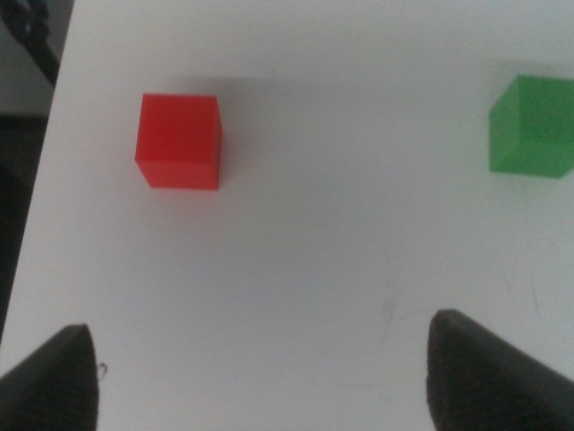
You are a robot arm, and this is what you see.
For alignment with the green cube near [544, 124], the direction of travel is right.
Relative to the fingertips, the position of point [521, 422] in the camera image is lower.
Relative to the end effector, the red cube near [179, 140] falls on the left.
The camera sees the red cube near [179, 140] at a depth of 34.9 cm.
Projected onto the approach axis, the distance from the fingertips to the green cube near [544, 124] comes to 24.2 cm.
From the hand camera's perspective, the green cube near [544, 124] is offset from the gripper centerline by 0.3 cm up.
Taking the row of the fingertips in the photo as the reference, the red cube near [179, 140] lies above it.
